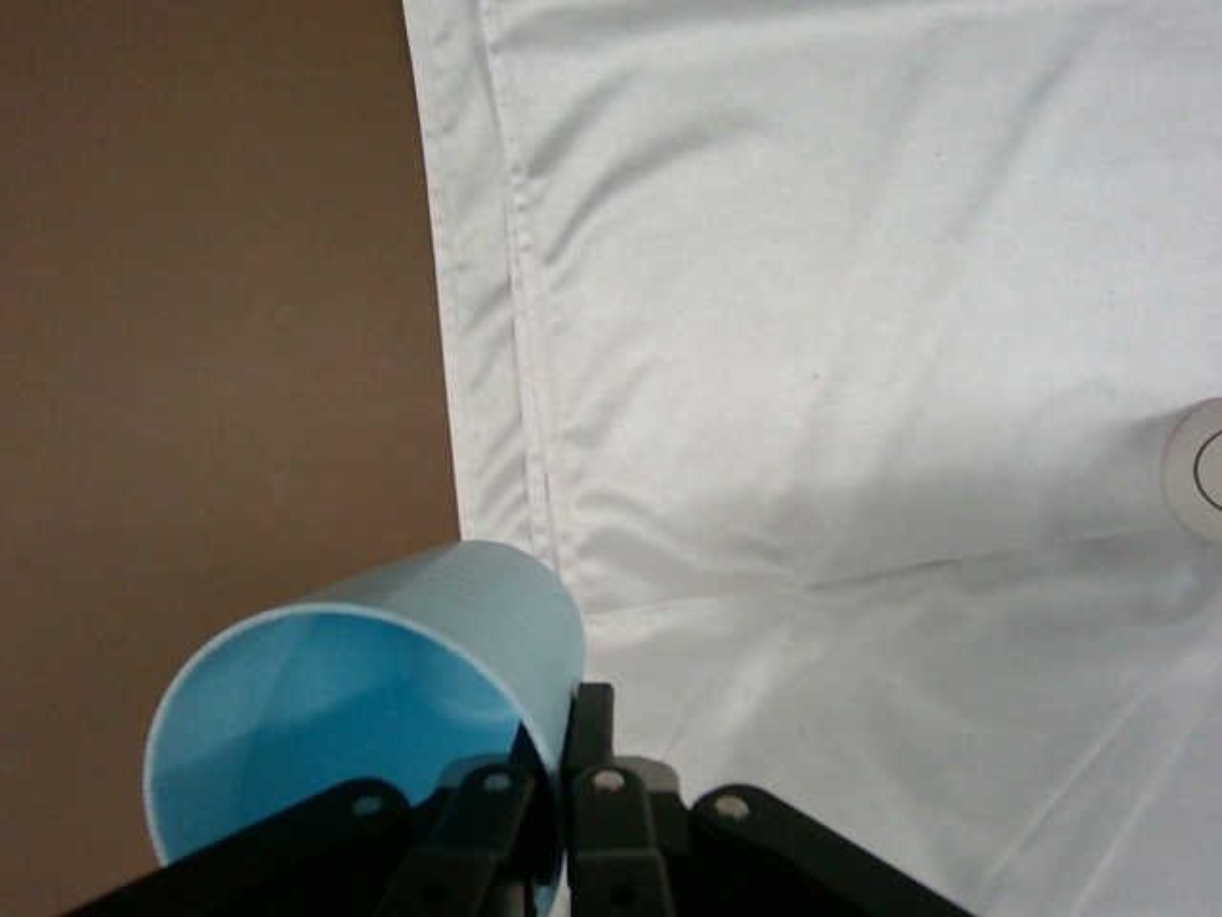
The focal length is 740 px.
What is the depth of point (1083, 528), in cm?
43.4
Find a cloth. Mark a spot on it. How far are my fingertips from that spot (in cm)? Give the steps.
Where the fingertips would meet: pixel (570, 746), depth ~ 16.4 cm
Cloth: pixel (829, 291), depth ~ 42.3 cm
Ahead = object depth - fingertip depth = 42.3 - 16.4 = 25.9 cm
Right of the fingertips ~ 13.2 cm
Down from the fingertips ~ -16.3 cm
Distance = sqrt(ahead**2 + right**2 + down**2) = sqrt(25.9**2 + 13.2**2 + (-16.3)**2) = 33.3 cm
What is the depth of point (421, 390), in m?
0.433
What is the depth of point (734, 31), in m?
0.408
